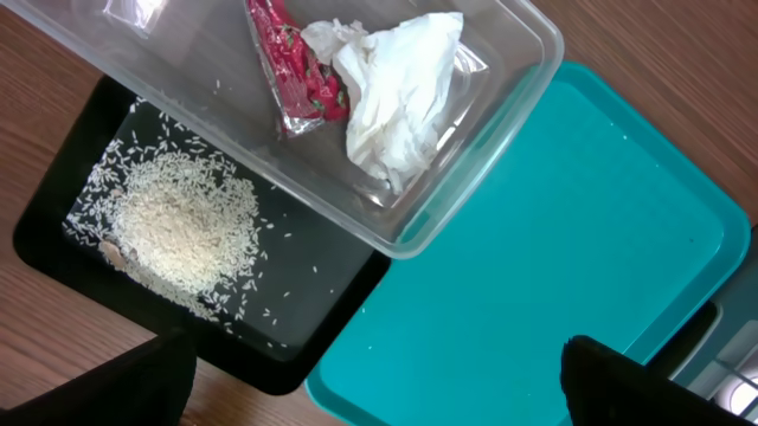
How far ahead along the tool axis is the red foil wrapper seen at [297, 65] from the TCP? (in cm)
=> About 24.9 cm, forward only.
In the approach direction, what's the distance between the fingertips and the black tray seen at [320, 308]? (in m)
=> Something like 0.234 m.
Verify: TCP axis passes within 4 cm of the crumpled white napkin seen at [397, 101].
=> yes
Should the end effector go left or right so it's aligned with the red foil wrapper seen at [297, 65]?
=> From what I can see, left.
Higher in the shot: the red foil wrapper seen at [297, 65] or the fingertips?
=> The red foil wrapper seen at [297, 65] is higher in the shot.
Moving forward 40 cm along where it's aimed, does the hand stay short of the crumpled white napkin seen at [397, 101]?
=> no
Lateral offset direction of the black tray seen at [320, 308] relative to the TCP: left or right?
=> Pretty sure it's left.
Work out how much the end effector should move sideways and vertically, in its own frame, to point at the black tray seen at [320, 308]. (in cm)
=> Go 6.0 cm left and 18.2 cm down.
